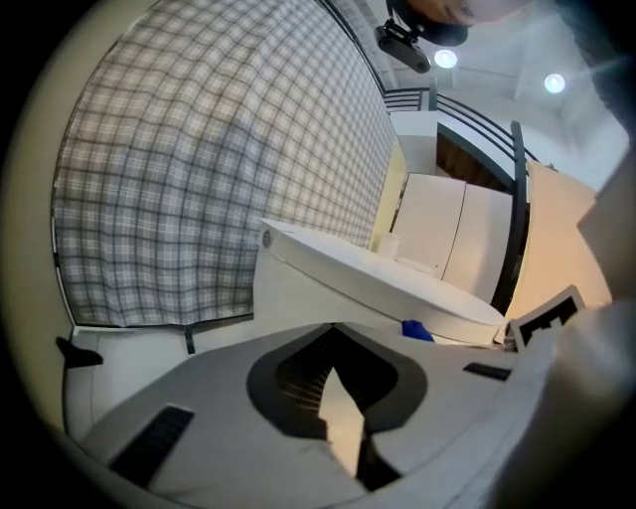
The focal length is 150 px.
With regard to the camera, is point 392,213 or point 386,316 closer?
point 386,316

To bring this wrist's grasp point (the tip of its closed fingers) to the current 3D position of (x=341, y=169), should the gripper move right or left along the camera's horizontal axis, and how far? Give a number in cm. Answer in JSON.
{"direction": "right", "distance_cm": 8.4}

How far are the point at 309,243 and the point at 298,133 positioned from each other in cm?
53.0

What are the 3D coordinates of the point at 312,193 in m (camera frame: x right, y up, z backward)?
(-0.064, 0.291, -0.704)

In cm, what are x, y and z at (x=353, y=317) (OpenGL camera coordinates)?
(4.7, -11.0, -23.9)

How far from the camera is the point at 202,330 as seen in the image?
0.46 meters

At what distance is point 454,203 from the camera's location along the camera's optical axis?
1546 mm

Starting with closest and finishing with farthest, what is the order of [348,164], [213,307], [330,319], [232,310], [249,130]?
[330,319]
[249,130]
[213,307]
[232,310]
[348,164]

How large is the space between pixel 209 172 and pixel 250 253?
31.8 centimetres

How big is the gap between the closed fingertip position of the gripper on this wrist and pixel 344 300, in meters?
0.14

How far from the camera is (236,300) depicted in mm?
555

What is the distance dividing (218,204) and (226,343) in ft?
1.66

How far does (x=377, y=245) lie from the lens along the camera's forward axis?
1733 mm

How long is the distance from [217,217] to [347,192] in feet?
2.52

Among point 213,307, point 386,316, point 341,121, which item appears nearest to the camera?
point 386,316

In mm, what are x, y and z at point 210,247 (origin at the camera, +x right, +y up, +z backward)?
(-391, 18, -435)

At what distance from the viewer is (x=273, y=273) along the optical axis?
0.37 metres

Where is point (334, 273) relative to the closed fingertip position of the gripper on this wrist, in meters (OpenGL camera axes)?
(0.007, 0.017, -0.144)

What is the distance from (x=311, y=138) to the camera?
1.905 feet

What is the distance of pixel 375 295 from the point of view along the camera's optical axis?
216 mm

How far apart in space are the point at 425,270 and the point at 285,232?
145.9 cm

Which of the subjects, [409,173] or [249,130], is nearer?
[249,130]

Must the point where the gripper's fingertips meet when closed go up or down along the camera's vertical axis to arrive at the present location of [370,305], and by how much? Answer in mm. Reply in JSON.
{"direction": "down", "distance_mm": 30}

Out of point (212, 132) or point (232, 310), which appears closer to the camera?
point (212, 132)

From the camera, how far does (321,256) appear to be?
26.9cm

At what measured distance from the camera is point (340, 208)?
0.93 metres

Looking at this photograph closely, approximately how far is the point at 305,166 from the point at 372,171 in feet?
2.43
